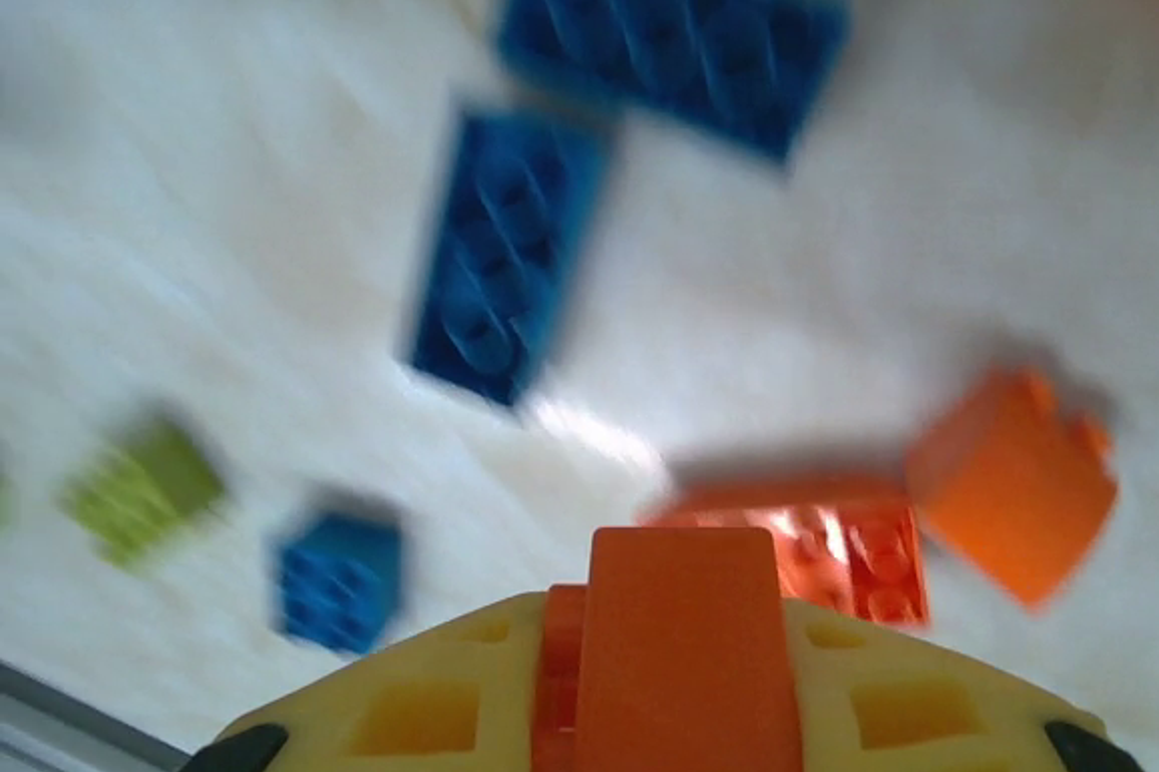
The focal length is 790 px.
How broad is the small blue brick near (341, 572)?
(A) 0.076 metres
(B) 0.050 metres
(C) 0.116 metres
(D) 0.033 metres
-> (D)
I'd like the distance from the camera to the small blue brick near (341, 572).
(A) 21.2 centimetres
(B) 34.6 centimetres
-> (A)
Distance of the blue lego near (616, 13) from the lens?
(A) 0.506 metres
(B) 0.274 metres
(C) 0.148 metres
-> (C)
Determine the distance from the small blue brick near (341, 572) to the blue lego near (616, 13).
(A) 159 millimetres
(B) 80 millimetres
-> (A)
